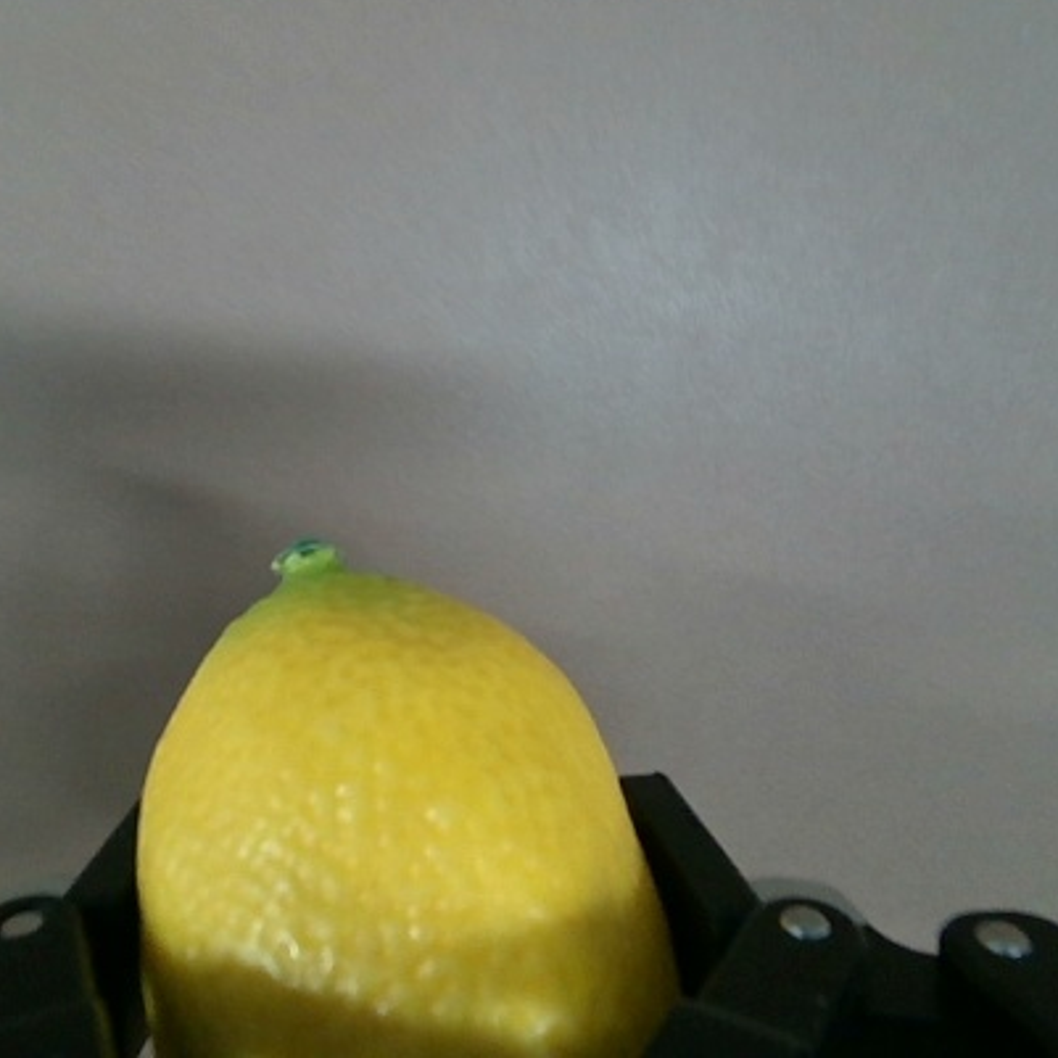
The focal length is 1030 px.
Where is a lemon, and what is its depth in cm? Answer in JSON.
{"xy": [391, 866], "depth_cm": 10.1}
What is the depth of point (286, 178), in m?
0.22
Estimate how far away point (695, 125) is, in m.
0.22
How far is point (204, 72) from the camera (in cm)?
21.4
